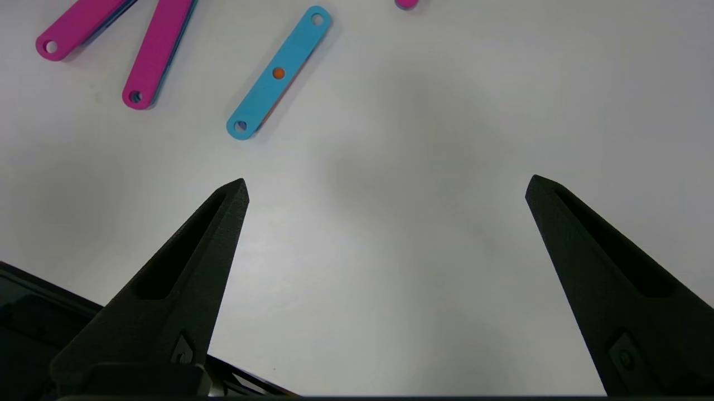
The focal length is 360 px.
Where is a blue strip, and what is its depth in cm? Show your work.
Pixel: (305, 37)
Edges: (268, 65), (291, 81)
Size in pixels = √((291 − 268)² + (81 − 65)²) = 28 px
Actual size ≈ 2.1 cm
Depth = focal length × actual size / size in pixels = 360 × 2.1 / 28 = 27.0 cm
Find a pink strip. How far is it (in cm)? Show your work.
Pixel: (169, 17)
Edges: (141, 45), (170, 57)
Size in pixels = √((170 − 141)² + (57 − 45)²) = 31 px
Actual size ≈ 2.2 cm
Depth = focal length × actual size / size in pixels = 360 × 2.2 / 31 = 25.5 cm
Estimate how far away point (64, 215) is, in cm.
27.6
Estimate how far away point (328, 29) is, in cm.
28.8
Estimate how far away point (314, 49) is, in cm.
28.7
